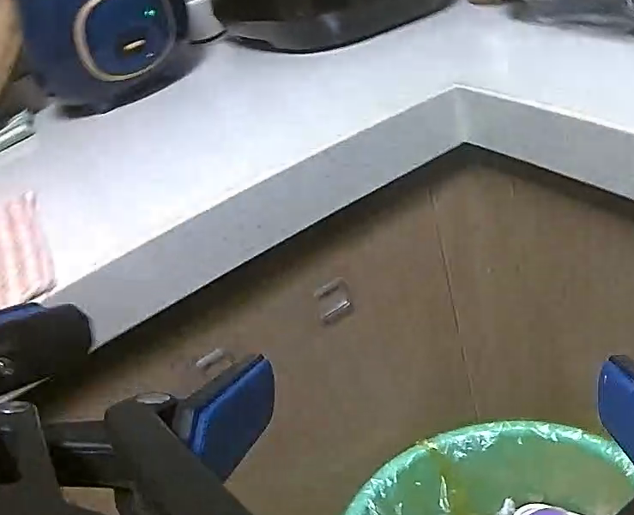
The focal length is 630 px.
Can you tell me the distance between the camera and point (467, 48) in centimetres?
59.0

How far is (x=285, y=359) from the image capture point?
54.8 centimetres

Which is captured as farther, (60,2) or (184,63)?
(184,63)

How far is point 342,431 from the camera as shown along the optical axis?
2.025 ft

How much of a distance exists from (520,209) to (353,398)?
24.0 centimetres

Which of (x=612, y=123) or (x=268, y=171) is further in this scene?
(x=268, y=171)

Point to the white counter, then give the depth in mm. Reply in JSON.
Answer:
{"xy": [339, 140], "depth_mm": 482}

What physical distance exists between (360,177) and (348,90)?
112 mm

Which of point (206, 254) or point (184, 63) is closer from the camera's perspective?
point (206, 254)

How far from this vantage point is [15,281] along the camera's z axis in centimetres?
42.0

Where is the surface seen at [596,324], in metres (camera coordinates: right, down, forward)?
(0.243, 0.062, 0.521)

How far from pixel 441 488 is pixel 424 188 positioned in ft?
1.084

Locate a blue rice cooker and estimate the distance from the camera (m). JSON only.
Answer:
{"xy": [111, 20], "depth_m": 0.669}

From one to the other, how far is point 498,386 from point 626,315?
9.29 inches

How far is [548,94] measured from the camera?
0.455m

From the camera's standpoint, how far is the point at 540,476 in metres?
0.635

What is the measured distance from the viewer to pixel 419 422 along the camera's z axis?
2.208 feet

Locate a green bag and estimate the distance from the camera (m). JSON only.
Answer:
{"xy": [404, 477], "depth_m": 0.622}

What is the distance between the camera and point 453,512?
2.199 ft

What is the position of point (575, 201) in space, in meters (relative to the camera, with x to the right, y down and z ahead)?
(0.202, -0.043, 0.472)
